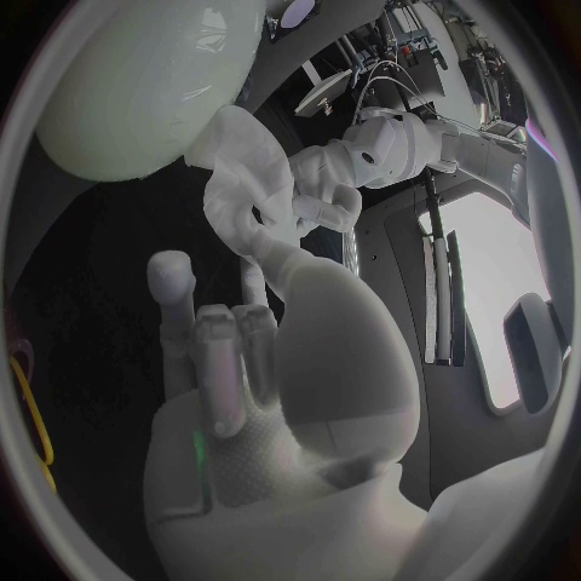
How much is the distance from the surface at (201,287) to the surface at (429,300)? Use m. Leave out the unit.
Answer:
0.778
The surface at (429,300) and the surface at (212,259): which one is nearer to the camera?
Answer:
surface at (429,300)
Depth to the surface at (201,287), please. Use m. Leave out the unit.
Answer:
0.529
